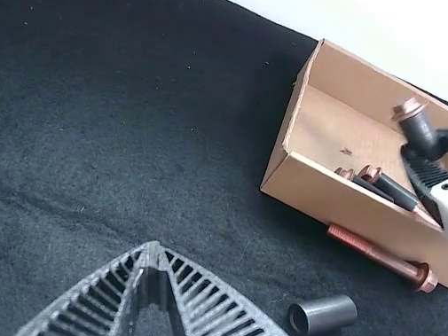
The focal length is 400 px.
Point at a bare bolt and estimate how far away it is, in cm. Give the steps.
Pixel: (380, 258)
Edge pixels: (342, 227), (436, 286)
Span in the image = √((436 - 342)² + (286 - 227)²) = 111 px
True span ≈ 7.2 cm
Distance = focal length × true span / span in the image = 400 × 7.2 / 111 = 25.9 cm
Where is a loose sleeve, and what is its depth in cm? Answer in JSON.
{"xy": [324, 315], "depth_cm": 22.2}
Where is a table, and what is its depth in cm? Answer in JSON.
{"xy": [48, 117], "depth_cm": 24.9}
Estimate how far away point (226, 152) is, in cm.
28.7
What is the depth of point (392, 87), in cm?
35.9
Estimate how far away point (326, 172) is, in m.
0.25
